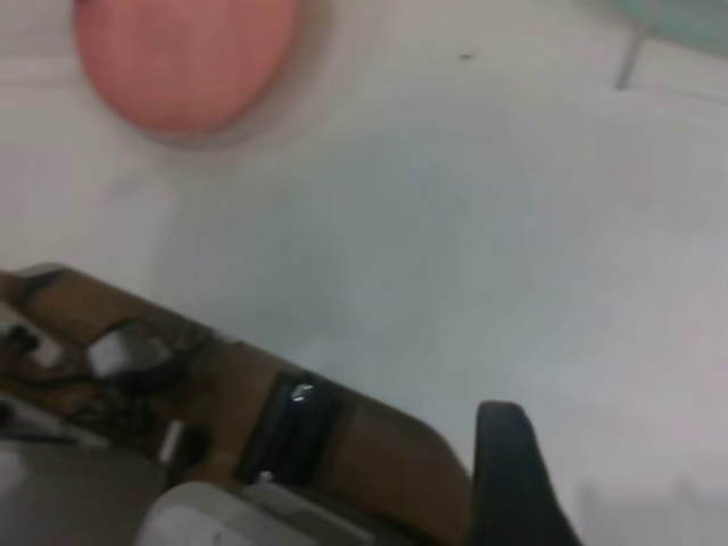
closer: the counter @ [455, 228] or the surface at [689, 506]: The surface at [689, 506].
3D distance between the plate @ [182, 57] and the counter @ [455, 228]: 257 mm.
line length the surface at [689, 506] to the surface at [195, 209]: 374 mm.
how much farther the surface at [191, 148] is than the surface at [681, 435]: 156 mm.
the surface at [650, 451] vs the surface at [195, 209] closest: The surface at [650, 451].
